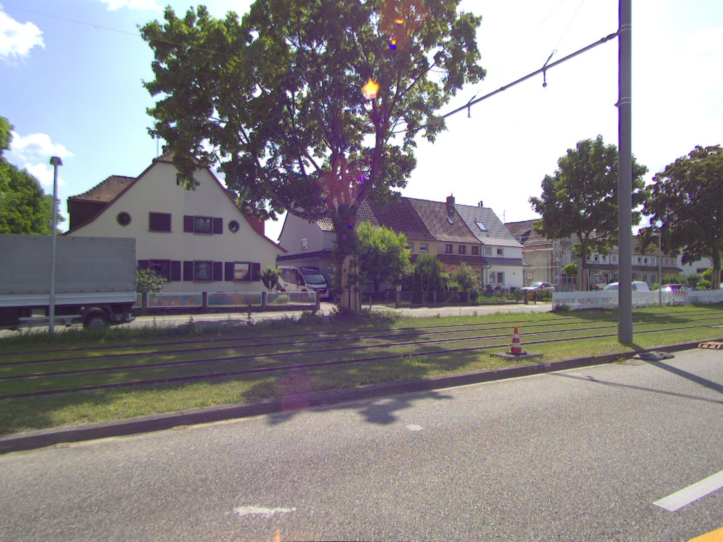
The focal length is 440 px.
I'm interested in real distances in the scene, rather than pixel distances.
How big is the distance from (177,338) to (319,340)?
11.8ft

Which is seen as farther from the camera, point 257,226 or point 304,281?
point 304,281

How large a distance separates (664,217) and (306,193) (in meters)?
32.6

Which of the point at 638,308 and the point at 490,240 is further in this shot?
the point at 490,240

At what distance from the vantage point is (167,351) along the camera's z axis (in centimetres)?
938

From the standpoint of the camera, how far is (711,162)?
34319mm

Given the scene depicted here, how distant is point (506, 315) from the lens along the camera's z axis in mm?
19406

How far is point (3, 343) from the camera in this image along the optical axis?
986 cm

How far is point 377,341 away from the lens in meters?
10.8

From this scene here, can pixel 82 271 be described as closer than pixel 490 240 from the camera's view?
Yes

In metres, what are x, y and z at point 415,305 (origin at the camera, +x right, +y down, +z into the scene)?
(3.38, 2.07, 28.43)

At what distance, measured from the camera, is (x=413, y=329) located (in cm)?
1362

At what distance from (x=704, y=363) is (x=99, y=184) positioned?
3030 cm

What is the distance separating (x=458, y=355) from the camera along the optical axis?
8699 millimetres

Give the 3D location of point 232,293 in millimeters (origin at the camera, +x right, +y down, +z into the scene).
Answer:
(-8065, 1330, 27442)

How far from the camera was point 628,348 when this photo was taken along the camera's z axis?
10.1m

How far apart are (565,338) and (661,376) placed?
14.2 feet

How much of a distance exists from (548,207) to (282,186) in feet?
55.1

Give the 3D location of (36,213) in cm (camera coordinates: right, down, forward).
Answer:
(-2772, -472, 3643)

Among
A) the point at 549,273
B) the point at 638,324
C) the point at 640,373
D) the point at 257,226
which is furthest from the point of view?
the point at 549,273

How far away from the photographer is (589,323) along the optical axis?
1624 cm

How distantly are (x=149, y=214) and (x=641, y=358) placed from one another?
25.3 meters

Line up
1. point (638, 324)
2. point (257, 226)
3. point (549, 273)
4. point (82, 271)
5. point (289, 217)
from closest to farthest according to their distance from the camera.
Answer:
point (82, 271), point (638, 324), point (257, 226), point (289, 217), point (549, 273)
